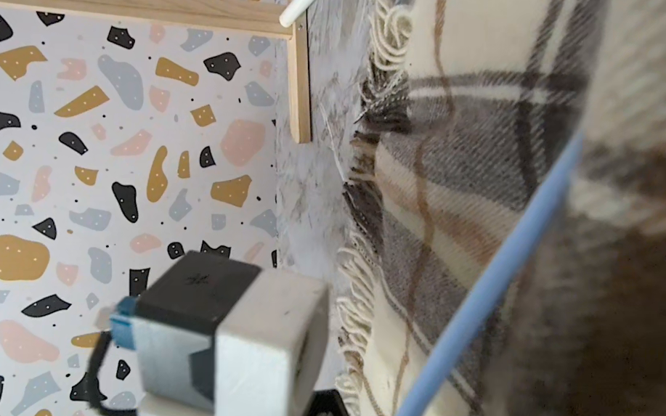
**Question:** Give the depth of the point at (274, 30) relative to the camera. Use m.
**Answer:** Relative to the camera, the point at (274, 30) sits at a depth of 0.482 m.

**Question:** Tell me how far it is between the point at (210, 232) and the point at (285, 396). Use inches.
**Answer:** The Euclidean distance from the point at (210, 232) to the point at (285, 396) measures 22.3 in.

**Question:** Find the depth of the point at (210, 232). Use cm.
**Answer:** The distance between the lens and the point at (210, 232) is 66.6 cm.

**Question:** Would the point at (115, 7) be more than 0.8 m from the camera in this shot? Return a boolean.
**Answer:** false

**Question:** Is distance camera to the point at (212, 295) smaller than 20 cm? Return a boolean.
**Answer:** true

